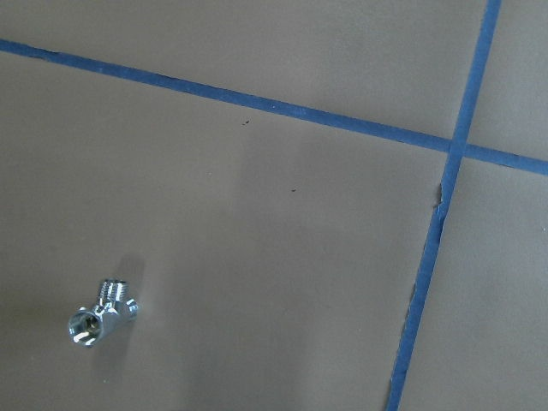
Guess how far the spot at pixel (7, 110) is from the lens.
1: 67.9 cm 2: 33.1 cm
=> 2
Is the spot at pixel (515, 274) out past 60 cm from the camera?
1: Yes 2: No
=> 2
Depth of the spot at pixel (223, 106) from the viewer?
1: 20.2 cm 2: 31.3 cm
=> 2
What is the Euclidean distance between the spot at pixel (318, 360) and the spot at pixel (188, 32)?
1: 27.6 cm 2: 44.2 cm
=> 1
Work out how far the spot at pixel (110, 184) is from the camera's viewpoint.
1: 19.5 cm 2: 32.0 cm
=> 2
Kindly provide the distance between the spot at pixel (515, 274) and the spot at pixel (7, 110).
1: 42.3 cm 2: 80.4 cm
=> 1
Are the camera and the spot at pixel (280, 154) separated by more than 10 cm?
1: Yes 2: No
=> 1
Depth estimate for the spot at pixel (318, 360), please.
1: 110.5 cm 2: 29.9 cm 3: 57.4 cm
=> 2
